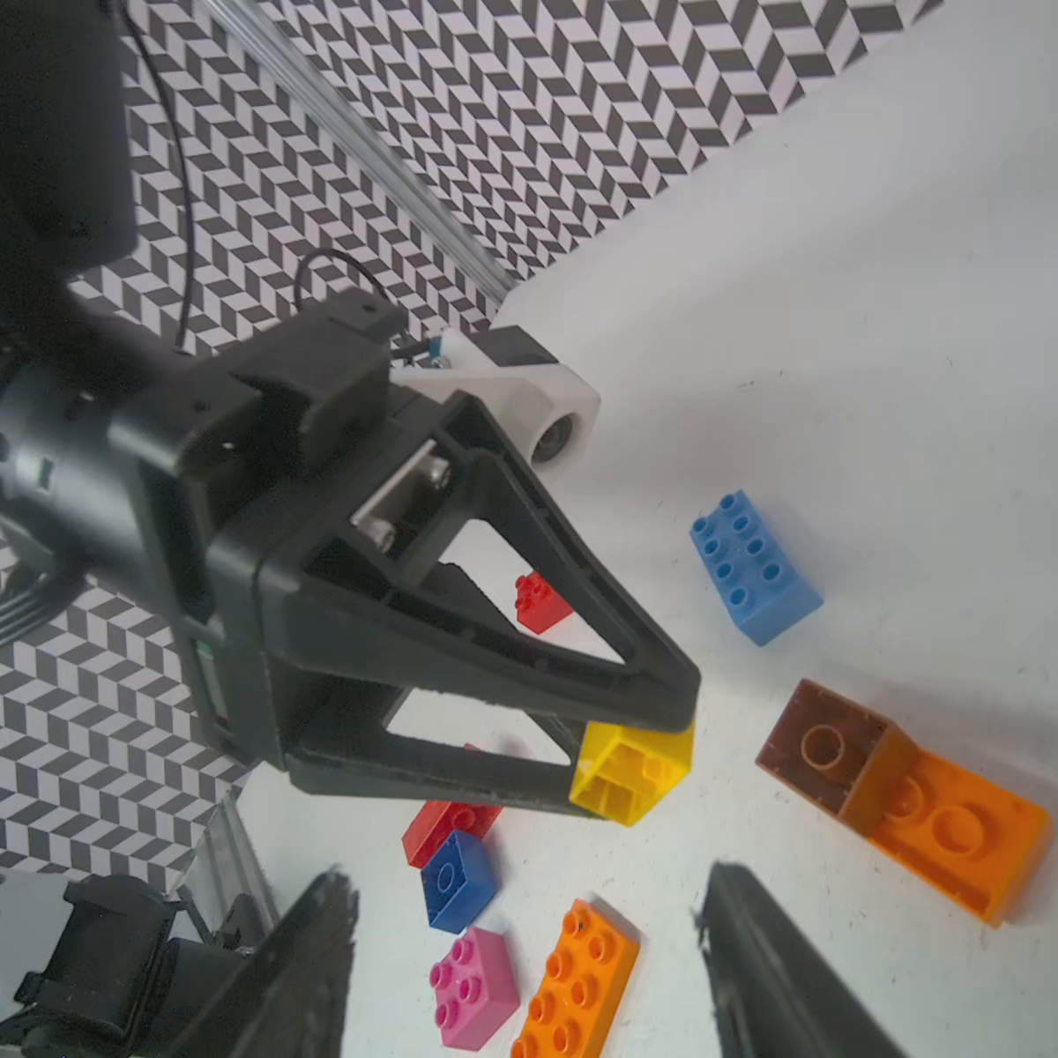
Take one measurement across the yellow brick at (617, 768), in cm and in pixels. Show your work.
Actual span ≈ 2.2 cm
Edges: (576, 764), (686, 776)
Span in pixels = √((686 - 576)² + (776 - 764)²) = 111 px
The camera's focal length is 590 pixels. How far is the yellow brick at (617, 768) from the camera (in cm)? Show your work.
Distance = focal length · actual span / span in pixels = 590 · 2.2 / 111 = 11.7 cm
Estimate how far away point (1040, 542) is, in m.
0.185
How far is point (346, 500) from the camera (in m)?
0.106
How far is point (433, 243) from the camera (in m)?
0.783
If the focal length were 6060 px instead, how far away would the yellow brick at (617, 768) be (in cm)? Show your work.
Distance = focal length · actual span / span in pixels = 6060 · 2.2 / 111 = 120.1 cm
